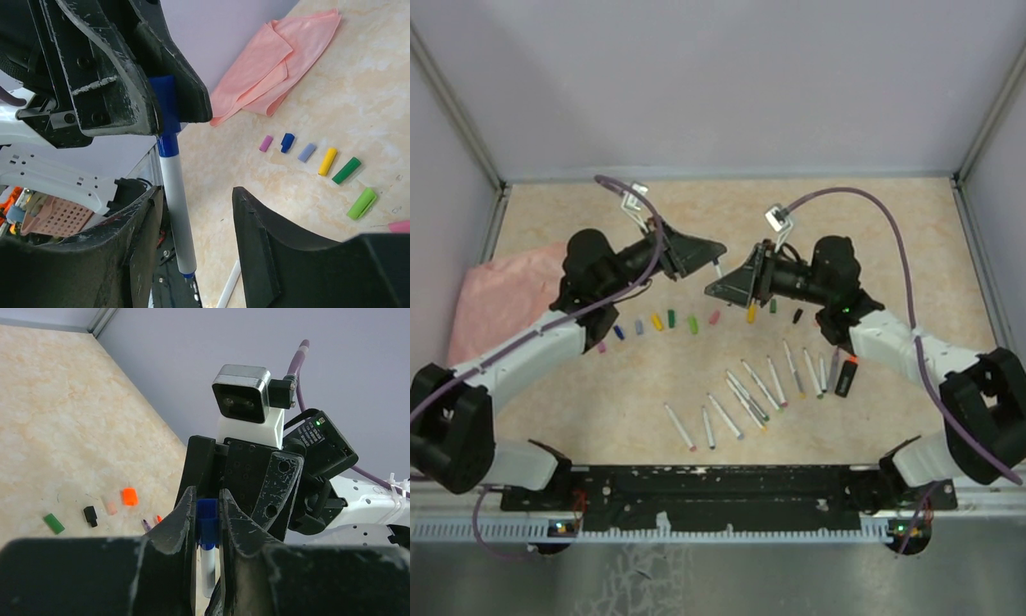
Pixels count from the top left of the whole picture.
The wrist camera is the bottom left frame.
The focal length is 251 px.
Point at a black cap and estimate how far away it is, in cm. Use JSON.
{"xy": [90, 515], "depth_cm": 40.1}
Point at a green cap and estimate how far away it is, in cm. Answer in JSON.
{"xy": [54, 523], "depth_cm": 35.6}
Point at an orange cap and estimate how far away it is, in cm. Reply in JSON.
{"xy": [129, 496], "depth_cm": 48.4}
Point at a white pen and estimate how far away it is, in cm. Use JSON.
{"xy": [208, 568], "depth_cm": 15.7}
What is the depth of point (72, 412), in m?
0.501
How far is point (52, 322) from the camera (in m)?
0.622
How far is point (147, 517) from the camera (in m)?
0.502
